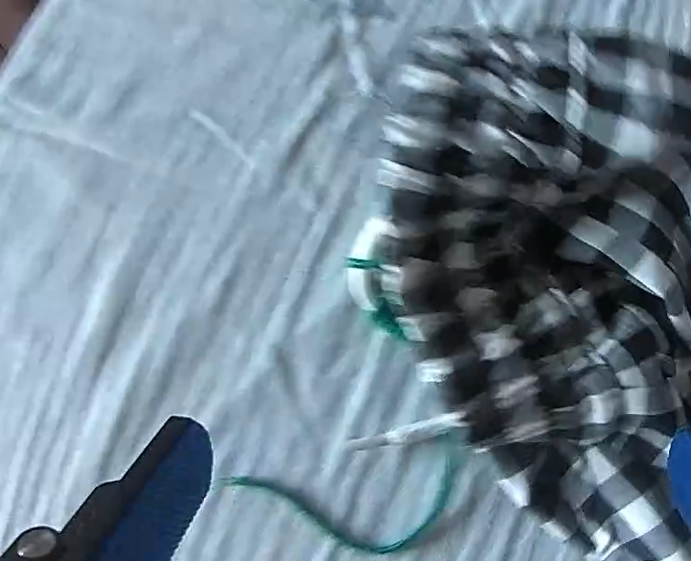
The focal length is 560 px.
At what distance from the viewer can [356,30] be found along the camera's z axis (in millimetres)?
224

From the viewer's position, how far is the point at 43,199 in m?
0.218

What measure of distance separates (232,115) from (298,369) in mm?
104

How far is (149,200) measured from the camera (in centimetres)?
21.3

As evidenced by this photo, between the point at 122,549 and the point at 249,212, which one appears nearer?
the point at 122,549

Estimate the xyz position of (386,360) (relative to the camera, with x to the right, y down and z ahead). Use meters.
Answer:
(0.014, 0.027, 0.190)

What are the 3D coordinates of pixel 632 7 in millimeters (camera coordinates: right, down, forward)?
(132, -131, 220)

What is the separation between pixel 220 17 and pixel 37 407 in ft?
0.599

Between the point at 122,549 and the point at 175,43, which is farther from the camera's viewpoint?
the point at 175,43

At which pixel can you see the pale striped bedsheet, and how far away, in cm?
[217,157], 21.5 cm

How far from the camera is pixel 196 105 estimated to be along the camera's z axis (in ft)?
0.728

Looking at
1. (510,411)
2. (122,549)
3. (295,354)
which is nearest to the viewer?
(122,549)

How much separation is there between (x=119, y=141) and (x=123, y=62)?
0.138ft

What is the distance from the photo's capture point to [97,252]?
0.210 m

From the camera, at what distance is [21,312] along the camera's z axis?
0.679 ft

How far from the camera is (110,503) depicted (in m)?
0.077

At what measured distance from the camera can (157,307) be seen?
20.2 cm

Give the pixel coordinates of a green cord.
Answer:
(377, 550)

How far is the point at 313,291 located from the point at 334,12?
12.4cm
